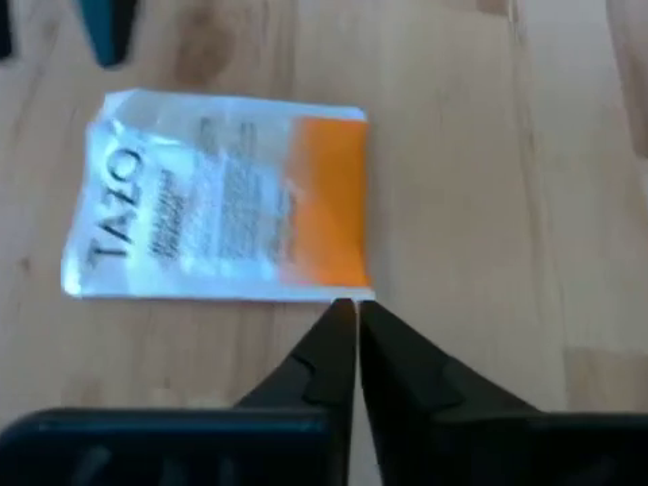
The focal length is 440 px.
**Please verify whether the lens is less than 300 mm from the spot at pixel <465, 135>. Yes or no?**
yes

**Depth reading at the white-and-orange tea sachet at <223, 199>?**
127 mm

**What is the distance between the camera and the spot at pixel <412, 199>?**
137 mm

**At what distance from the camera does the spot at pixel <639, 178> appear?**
151 mm

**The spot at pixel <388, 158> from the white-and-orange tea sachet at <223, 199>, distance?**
53 mm

